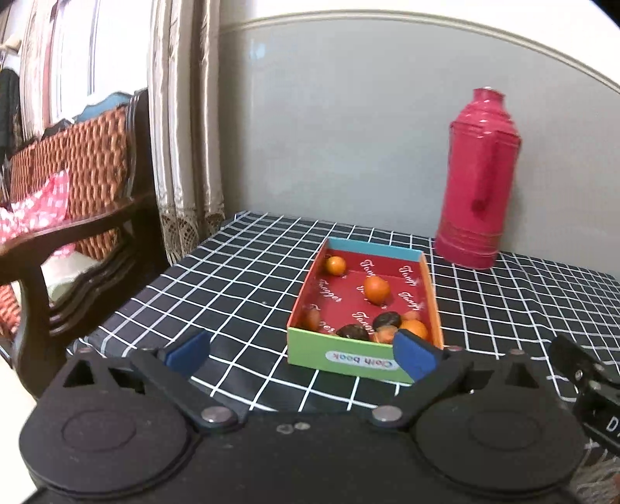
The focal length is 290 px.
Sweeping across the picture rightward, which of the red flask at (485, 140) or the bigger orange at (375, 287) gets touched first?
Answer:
The bigger orange.
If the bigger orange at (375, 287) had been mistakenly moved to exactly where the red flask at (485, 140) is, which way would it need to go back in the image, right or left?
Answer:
Left.
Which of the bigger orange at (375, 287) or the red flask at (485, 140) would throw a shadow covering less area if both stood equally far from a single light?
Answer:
The bigger orange.
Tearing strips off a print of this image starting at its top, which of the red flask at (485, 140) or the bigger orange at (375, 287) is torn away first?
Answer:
The red flask.
